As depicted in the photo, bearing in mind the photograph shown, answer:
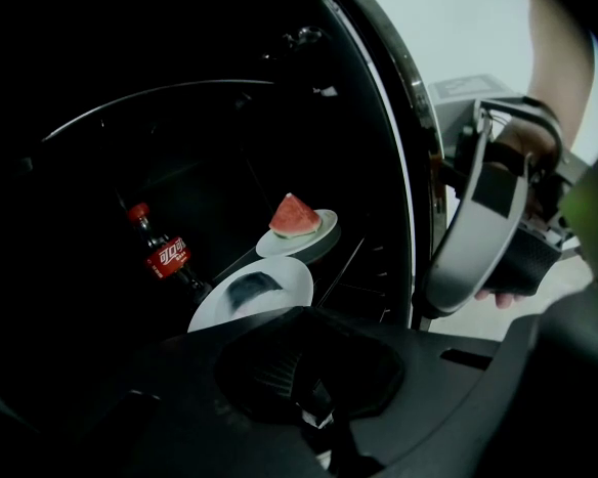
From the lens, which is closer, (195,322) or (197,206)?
(195,322)

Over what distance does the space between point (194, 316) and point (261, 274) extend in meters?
0.097

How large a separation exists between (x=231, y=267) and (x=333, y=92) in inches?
12.93

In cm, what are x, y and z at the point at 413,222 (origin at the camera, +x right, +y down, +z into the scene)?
(20.0, -2.8, 23.5)

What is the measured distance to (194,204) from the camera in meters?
0.242

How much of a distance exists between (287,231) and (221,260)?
0.451 ft

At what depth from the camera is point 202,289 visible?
0.182m

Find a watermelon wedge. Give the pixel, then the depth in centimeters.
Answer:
(295, 218), 23.3 centimeters

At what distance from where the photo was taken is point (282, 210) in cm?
24.5

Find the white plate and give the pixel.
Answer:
[285,281]

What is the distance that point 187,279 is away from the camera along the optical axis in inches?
6.59

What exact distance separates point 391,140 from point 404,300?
341 millimetres

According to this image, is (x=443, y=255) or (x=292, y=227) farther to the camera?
(x=292, y=227)

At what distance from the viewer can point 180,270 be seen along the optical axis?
15.9 cm

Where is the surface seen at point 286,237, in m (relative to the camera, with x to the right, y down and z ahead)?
(-0.021, -0.002, 0.255)

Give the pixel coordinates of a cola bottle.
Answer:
(165, 255)

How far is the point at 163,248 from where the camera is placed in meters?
0.143

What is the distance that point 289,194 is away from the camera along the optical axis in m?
0.234

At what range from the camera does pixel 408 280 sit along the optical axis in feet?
0.930

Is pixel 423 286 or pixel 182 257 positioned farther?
pixel 182 257
